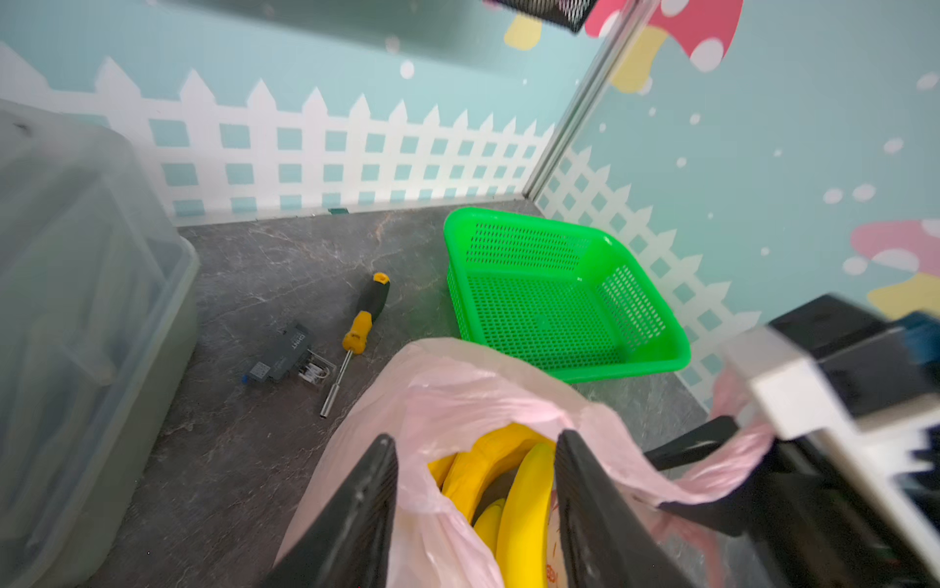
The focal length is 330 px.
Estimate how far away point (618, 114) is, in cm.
66.0
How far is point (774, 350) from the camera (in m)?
0.13
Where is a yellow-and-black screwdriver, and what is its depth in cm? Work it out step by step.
Position in the image: (373, 297)
Opposite edges: (325, 417), (383, 272)
Span in pixels = sqrt((383 - 325)**2 + (417 - 272)**2) = 156 px
True span ~ 18.2 cm
Depth = focal length * true span / span in pixels = 330 * 18.2 / 156 = 38.5 cm
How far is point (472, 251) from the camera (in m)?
0.54
